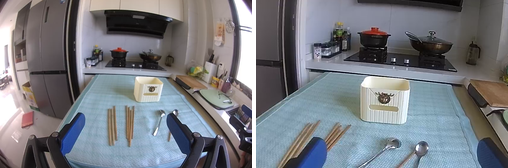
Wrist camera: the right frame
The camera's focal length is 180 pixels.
**Question:** How wide is the cream utensil holder located at [385, 100], so I know how far to open the claw?
[A] 16 centimetres
[B] 25 centimetres
**Answer:** A

**Question:** Work out how far the wooden board located at [499, 94] is from the camera's viewpoint.
[A] 139 centimetres
[B] 40 centimetres
[C] 74 centimetres
**Answer:** C

